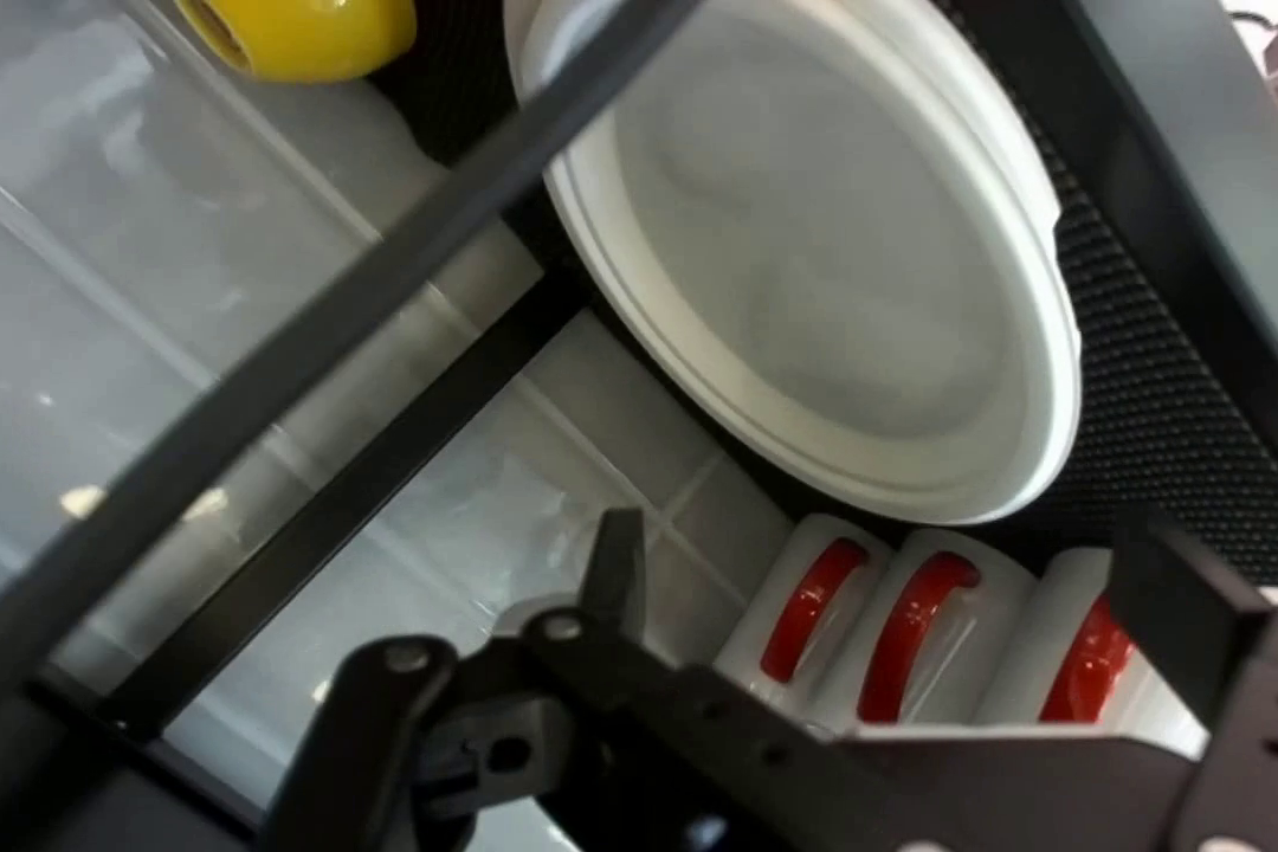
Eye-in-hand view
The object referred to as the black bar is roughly 30.2 cm long.
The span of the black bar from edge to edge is 2.8 cm.
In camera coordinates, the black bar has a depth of 43.7 cm.
